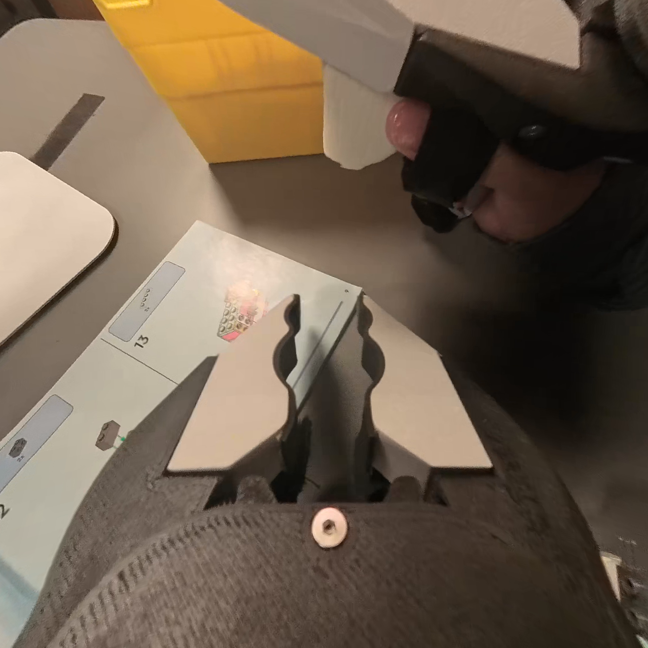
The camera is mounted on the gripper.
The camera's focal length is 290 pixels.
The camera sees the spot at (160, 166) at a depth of 23.0 centimeters.
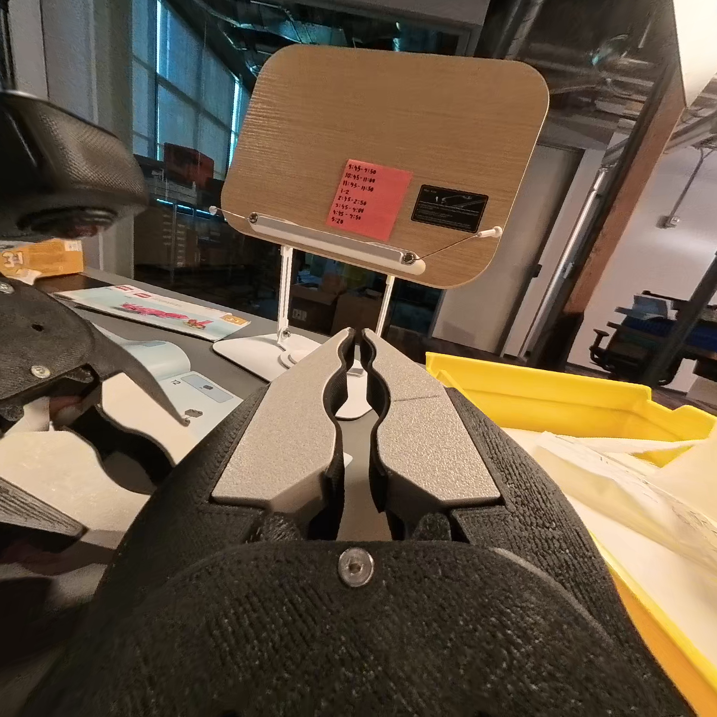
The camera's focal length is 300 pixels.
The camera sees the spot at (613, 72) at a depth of 221.8 centimeters.
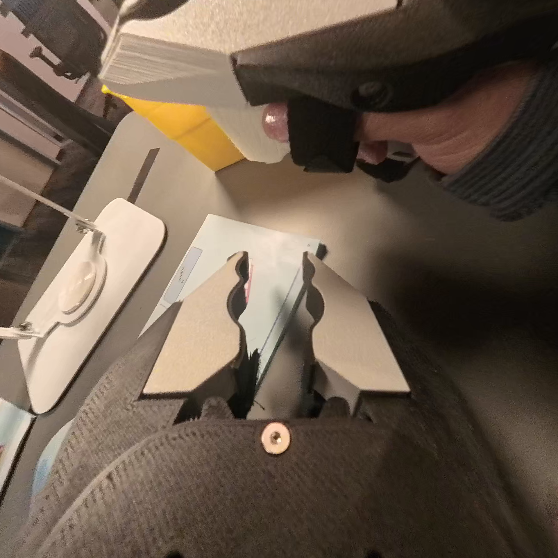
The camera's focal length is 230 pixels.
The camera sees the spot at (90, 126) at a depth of 213.5 centimeters.
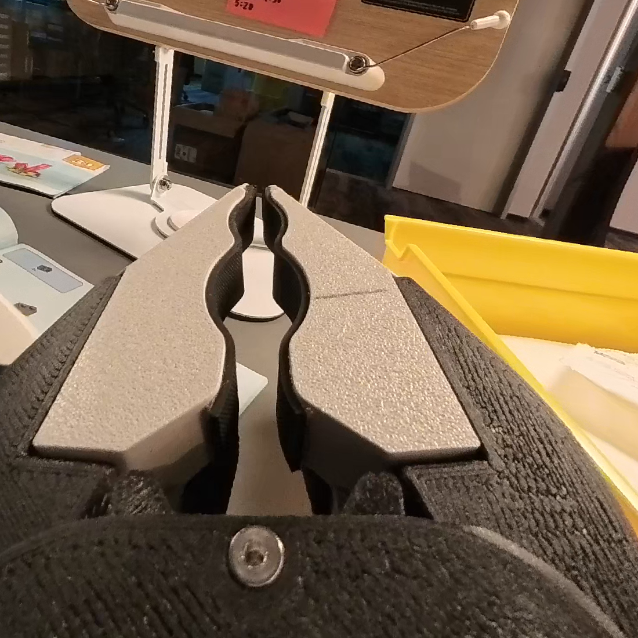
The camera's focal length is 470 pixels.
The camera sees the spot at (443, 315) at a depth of 9.2 centimeters.
